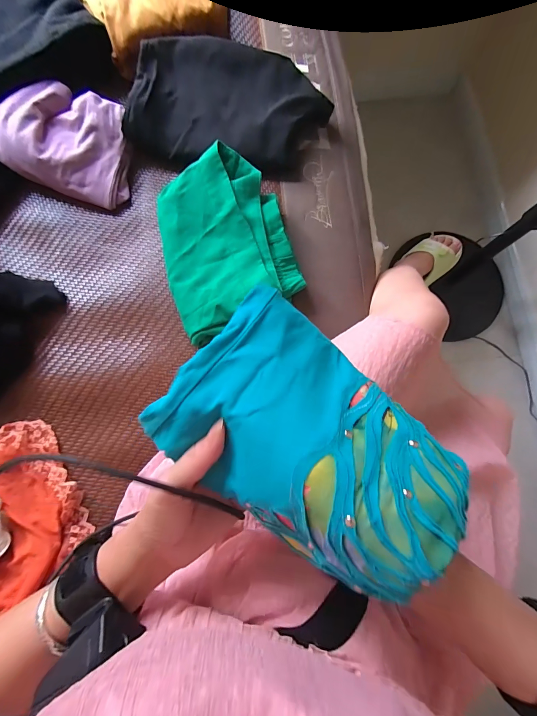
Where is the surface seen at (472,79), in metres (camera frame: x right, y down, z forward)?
(0.614, -0.838, 0.968)

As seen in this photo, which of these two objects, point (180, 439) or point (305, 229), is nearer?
point (180, 439)

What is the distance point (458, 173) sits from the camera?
41.12 inches

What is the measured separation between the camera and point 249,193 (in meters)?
0.457

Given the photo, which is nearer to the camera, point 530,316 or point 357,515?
point 357,515

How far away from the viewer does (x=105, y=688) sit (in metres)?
0.149

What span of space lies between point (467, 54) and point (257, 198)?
1015 millimetres

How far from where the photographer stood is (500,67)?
3.005 feet

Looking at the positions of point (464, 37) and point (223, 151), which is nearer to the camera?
point (223, 151)

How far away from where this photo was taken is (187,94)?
49.2 centimetres

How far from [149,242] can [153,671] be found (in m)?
0.492

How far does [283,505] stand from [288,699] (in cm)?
8.6

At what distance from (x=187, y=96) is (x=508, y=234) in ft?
2.352

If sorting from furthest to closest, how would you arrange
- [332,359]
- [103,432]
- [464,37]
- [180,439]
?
[464,37]
[103,432]
[332,359]
[180,439]

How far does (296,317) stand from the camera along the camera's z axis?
0.240 meters

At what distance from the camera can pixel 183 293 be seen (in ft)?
1.493

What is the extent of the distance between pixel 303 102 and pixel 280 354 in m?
0.472

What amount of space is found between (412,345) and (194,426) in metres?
0.275

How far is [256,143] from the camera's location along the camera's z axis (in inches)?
18.69

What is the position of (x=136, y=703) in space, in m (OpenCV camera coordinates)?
(-0.059, 0.155, 0.144)

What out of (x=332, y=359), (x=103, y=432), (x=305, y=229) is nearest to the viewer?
(x=332, y=359)

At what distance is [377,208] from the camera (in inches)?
45.62

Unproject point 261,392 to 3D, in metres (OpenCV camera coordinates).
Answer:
(-0.005, 0.023, 0.208)
